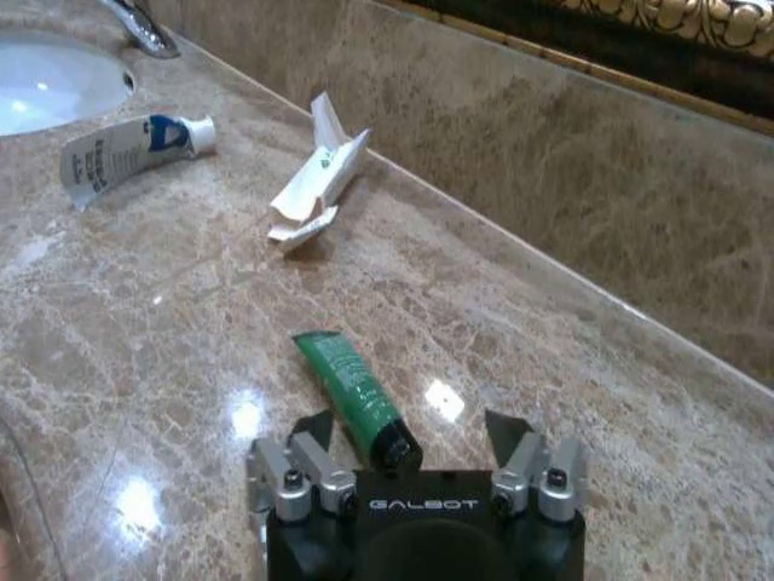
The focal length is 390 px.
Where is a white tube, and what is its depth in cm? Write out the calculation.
Pixel: (126, 145)
Edges: (61, 180), (211, 118)
Size in the image = sqrt((211 - 61)^2 + (180 - 118)^2) = 162 px
Physical size ≈ 14.7 cm
Distance from the camera = focal length * physical size / size in the image = 390 * 14.7 / 162 = 35.4 cm
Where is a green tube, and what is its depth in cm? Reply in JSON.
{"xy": [353, 393], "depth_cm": 21.9}
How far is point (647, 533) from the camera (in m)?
0.209
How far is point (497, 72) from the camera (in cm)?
35.8
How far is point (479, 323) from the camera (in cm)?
30.4
